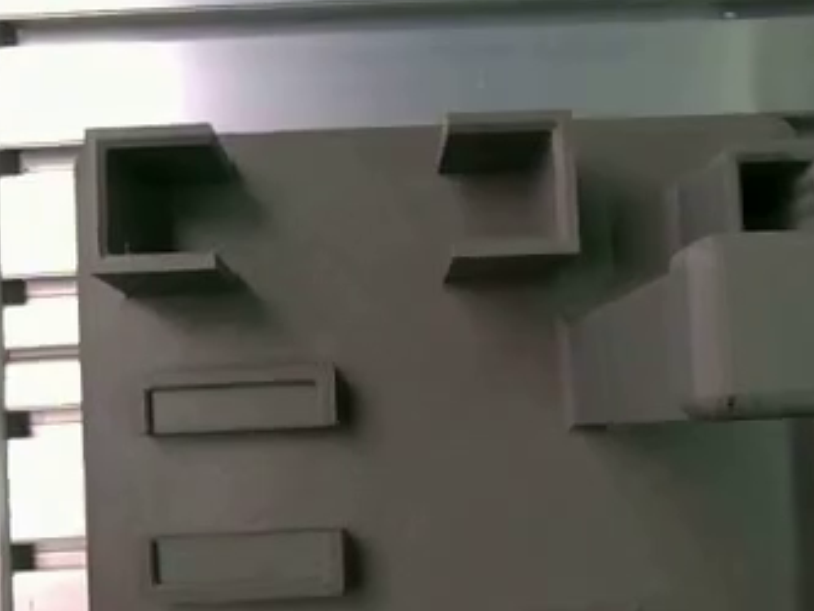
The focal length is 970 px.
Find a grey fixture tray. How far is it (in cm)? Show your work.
Pixel: (465, 382)
Edge pixels: (89, 489), (812, 466)
Size in pixels = √((812 - 89)² + (489 - 466)²) = 723 px
Actual size ≈ 21.5 cm
Depth = focal length × actual size / size in pixels = 970 × 21.5 / 723 = 28.8 cm
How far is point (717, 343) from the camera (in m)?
0.15
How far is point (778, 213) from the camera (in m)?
0.27
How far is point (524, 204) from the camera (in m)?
0.28
